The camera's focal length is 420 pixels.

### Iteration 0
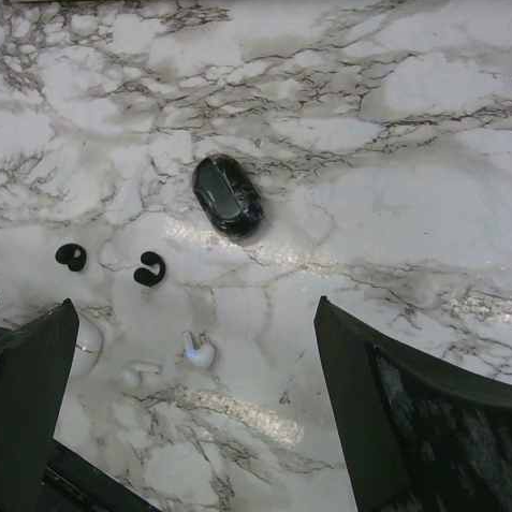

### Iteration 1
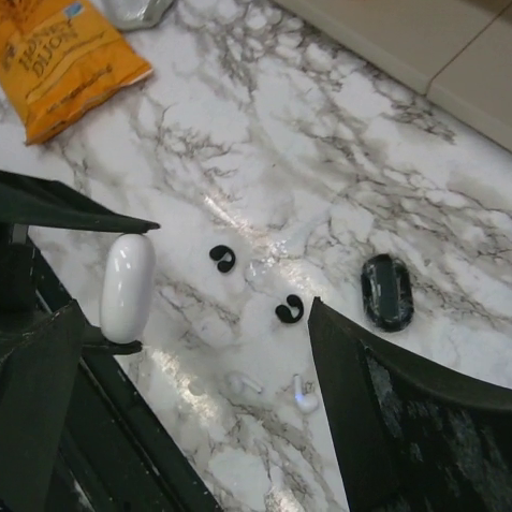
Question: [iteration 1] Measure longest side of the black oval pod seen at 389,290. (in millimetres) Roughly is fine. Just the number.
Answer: 65

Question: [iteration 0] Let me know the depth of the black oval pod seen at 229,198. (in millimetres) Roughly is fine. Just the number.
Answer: 290

